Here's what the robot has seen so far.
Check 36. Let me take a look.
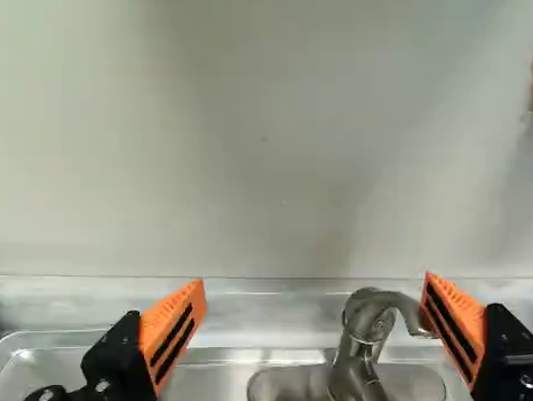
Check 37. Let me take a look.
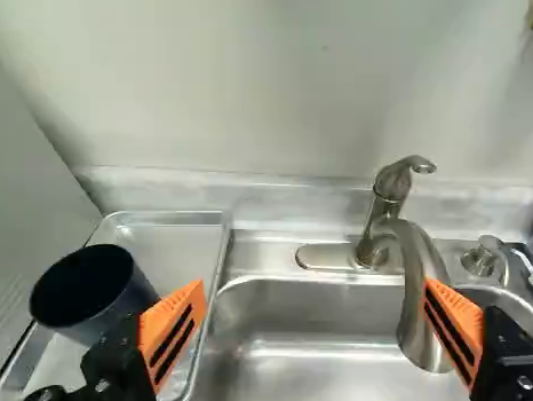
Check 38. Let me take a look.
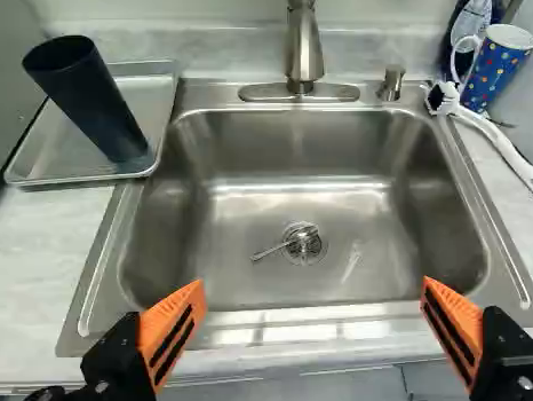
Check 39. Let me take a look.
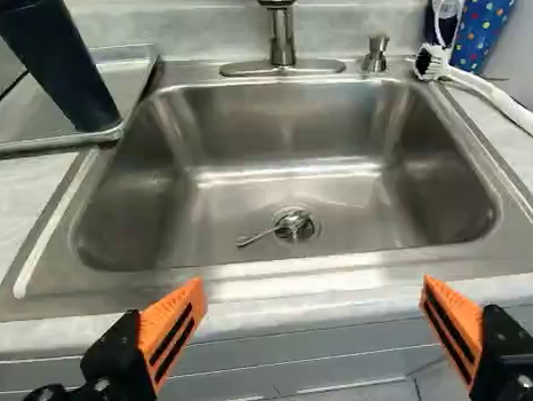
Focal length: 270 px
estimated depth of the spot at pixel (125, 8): 62 cm.
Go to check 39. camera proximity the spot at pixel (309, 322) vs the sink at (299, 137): The spot at pixel (309, 322).
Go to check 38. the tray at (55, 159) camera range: 54 cm.
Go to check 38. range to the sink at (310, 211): 68 cm.
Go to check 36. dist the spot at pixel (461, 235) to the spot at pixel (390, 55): 23 cm.
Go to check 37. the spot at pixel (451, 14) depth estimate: 30 cm.
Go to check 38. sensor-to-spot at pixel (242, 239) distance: 66 cm.
